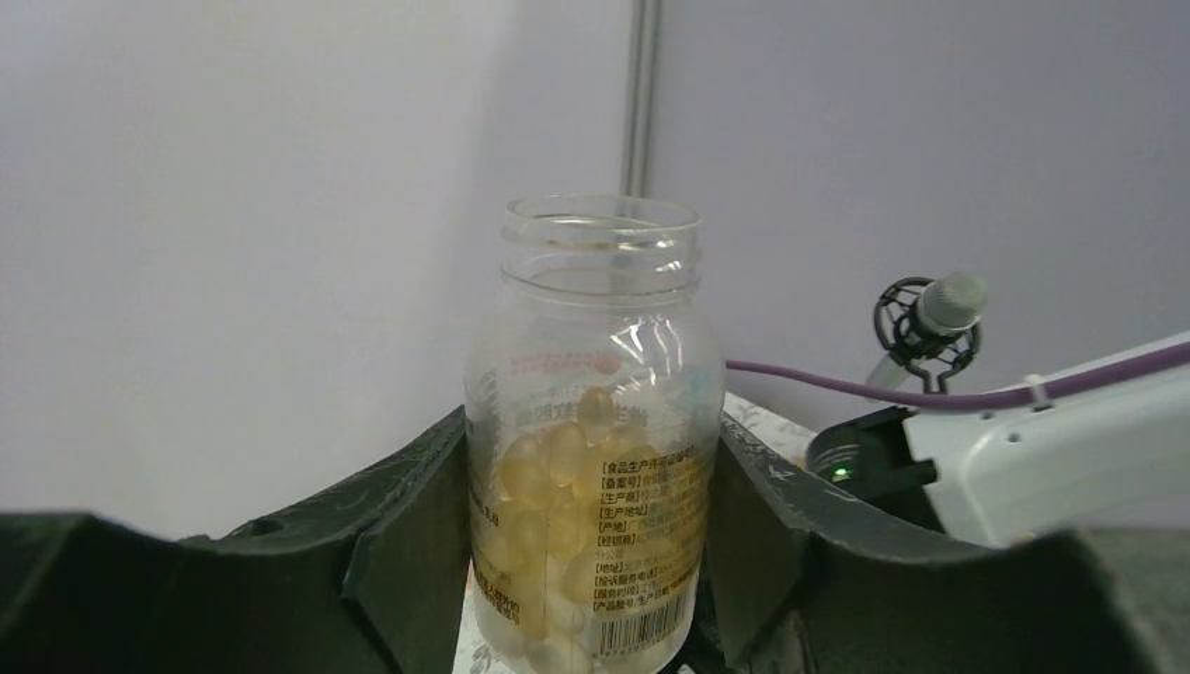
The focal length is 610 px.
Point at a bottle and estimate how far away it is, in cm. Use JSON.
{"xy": [592, 378], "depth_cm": 10.1}
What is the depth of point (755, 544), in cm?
9.4
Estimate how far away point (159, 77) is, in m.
0.427
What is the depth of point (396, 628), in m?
0.082
